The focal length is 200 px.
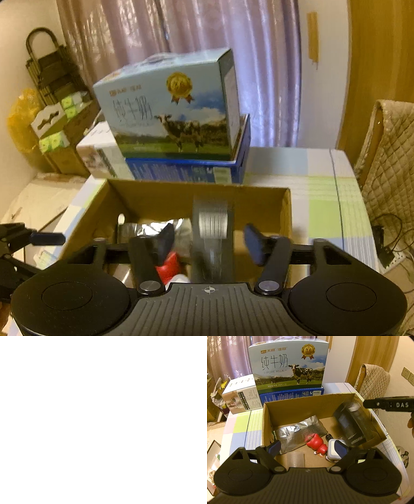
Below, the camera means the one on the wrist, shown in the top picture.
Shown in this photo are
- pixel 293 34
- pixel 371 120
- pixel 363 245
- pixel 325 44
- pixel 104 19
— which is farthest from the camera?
pixel 104 19

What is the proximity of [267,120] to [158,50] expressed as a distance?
923 millimetres

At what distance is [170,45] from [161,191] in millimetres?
1211

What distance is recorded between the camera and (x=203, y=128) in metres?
0.365

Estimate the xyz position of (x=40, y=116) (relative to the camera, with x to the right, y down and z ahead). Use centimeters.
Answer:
(-121.6, -39.7, 106.9)

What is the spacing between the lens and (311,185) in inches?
16.97

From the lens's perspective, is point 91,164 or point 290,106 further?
point 290,106

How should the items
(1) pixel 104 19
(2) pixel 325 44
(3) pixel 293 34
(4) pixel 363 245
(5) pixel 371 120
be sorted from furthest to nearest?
1. (1) pixel 104 19
2. (3) pixel 293 34
3. (2) pixel 325 44
4. (5) pixel 371 120
5. (4) pixel 363 245

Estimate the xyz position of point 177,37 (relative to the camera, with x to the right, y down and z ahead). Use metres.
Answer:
(-0.198, -0.878, 1.138)

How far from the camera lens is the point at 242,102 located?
53.27 inches

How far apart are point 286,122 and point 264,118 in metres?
0.169

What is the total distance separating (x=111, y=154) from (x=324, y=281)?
53.5 cm

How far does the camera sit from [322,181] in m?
0.432

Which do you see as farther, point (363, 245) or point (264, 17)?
point (264, 17)

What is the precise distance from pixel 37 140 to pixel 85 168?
50.1cm

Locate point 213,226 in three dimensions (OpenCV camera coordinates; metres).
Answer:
(0.004, 0.037, 0.125)

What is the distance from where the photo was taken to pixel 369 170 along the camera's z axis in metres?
0.441

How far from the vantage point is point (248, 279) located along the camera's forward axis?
11.80 inches

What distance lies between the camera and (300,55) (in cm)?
100.3

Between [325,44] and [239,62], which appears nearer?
[325,44]

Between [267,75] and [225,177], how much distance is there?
1.030 m

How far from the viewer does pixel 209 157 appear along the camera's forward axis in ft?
1.334

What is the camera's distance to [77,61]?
143.3 centimetres
